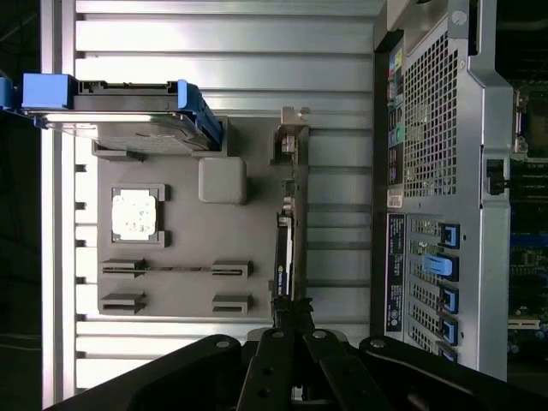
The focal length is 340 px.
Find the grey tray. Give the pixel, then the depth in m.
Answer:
(248, 282), 0.354 m

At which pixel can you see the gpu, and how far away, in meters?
(284, 247), 0.276 meters

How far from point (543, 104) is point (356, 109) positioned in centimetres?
18.3

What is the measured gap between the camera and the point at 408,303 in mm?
331

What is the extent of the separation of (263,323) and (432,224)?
197 mm

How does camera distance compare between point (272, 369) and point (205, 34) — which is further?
point (205, 34)

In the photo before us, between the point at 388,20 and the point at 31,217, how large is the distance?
53.96 inches

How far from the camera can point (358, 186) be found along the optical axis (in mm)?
356

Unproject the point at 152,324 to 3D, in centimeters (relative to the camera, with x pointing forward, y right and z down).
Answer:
(36.2, -13.0, 12.3)

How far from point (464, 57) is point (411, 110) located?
0.270ft

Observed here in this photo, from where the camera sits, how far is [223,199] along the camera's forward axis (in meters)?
0.211

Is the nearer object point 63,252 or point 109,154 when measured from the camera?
point 109,154

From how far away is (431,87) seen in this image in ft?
0.810

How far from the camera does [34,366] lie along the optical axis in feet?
4.093

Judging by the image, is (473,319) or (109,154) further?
(109,154)

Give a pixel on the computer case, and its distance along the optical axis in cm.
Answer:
(428, 171), 25.2 cm

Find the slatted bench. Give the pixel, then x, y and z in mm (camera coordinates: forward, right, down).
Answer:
(213, 42), at (354, -63, -177)

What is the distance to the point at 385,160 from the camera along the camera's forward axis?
34.0 centimetres

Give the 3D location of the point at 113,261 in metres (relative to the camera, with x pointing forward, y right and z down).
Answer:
(0.336, -0.160, 0.052)

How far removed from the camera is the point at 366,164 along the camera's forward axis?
1.166 ft

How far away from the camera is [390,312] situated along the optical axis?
33.8 centimetres
